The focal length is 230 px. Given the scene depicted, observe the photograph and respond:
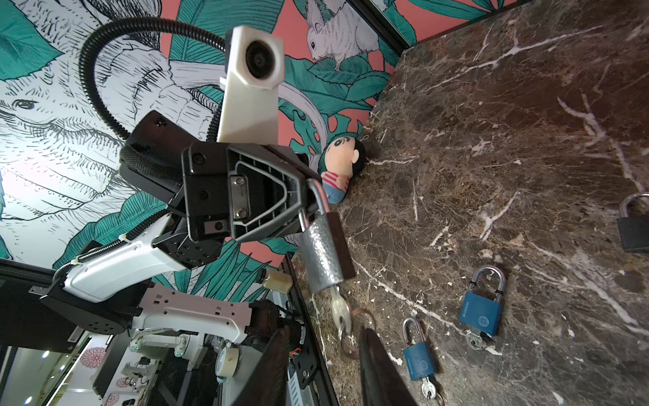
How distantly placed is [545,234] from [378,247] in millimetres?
249

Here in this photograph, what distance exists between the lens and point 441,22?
1.823ft

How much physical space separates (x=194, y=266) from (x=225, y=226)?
160 mm

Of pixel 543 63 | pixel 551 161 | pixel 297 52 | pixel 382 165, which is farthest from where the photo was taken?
pixel 297 52

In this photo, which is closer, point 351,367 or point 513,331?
point 513,331

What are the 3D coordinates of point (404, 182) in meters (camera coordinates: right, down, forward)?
(0.168, -0.052, 0.464)

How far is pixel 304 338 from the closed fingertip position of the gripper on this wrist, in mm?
492

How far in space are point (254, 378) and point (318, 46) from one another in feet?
2.480

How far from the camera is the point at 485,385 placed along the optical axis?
0.245 metres

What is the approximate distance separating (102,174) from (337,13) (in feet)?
2.439

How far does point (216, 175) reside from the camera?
0.163 metres

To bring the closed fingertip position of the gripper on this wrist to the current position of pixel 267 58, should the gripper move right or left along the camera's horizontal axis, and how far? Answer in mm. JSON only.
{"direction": "left", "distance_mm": 38}

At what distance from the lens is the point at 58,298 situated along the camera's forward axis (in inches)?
12.12

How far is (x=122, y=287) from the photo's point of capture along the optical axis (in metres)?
0.322

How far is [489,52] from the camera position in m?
0.405

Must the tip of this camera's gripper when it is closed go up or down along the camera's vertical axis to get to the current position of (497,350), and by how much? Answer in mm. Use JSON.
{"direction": "down", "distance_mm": 93}

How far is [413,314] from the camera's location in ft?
1.125

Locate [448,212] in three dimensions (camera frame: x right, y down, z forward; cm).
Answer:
(20.0, 0.3, 35.7)

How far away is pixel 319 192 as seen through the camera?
0.108m

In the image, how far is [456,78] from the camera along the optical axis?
449 mm

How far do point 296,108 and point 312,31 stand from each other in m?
0.191

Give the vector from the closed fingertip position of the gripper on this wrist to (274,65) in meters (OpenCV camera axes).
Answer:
(-0.033, -0.148, 0.069)

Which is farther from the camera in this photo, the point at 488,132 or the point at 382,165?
the point at 382,165

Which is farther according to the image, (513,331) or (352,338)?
(352,338)

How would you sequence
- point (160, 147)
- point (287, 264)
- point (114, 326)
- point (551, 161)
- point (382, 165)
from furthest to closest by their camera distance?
point (287, 264)
point (382, 165)
point (114, 326)
point (551, 161)
point (160, 147)

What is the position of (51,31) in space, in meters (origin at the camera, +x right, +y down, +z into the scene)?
(-0.559, -0.348, 0.471)

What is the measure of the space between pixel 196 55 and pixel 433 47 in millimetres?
583
